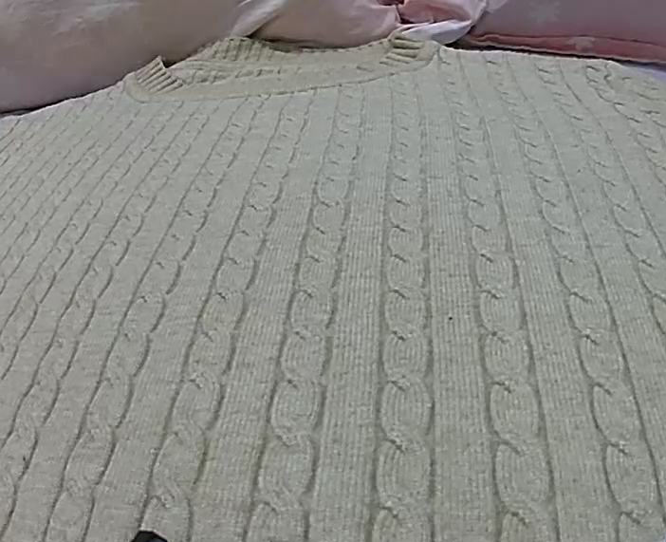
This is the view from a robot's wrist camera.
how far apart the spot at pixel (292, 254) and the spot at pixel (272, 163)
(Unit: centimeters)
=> 7.9 centimeters
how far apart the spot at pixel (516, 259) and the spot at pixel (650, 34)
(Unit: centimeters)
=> 33.2 centimeters
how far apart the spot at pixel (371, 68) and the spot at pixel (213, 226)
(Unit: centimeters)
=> 19.8 centimeters
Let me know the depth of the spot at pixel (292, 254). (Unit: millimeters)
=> 198 millimeters
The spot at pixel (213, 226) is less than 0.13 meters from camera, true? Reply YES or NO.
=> NO
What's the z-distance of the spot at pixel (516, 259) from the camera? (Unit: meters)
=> 0.184 meters
